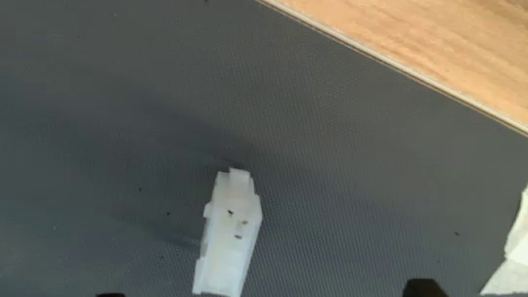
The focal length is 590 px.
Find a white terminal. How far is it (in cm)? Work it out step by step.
Location: (230, 233)
Edges: (218, 295), (241, 170)
Size in pixels = sqrt((241 - 218)^2 + (295 - 170)^2) = 127 px
Physical size ≈ 3.2 cm
Distance = focal length * physical size / size in pixels = 590 * 3.2 / 127 = 14.9 cm
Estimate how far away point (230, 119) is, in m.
0.15
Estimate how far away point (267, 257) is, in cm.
17.0
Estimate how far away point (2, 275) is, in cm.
17.1
